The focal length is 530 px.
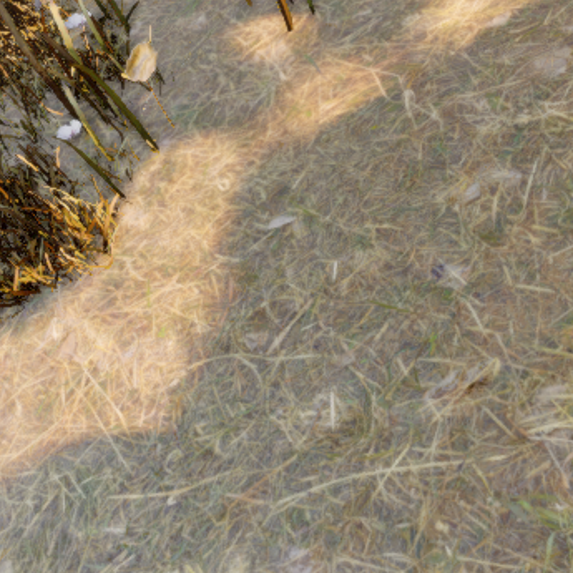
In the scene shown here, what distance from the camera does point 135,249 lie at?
4.74 m

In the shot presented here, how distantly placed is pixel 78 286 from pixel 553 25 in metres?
4.34

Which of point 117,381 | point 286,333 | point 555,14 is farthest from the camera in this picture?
point 555,14

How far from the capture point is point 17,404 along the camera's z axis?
4.28 m

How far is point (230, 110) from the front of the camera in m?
5.41

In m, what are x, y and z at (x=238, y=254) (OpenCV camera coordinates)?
(-0.33, -0.20, 4.25)

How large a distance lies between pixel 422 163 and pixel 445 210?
532 mm

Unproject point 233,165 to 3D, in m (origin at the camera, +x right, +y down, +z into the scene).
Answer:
(-0.41, -0.98, 4.92)

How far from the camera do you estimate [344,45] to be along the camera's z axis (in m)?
5.36

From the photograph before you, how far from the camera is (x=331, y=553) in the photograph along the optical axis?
2570mm

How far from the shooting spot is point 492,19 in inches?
186

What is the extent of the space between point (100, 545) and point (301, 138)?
345cm

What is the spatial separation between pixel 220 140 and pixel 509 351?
11.1 ft

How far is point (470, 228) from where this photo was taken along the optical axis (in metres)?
3.46

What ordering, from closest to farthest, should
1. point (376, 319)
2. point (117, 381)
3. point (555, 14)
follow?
point (376, 319), point (117, 381), point (555, 14)

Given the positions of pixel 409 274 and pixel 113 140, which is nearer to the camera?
pixel 409 274

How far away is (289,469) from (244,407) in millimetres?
562

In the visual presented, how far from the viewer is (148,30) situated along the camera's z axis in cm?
689

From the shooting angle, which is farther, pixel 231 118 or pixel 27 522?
pixel 231 118

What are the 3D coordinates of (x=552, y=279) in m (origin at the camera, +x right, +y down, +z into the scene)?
(1.56, -0.04, 2.97)

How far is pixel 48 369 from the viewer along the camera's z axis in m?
4.35

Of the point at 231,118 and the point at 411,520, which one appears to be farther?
the point at 231,118

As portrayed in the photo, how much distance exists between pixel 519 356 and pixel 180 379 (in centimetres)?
225
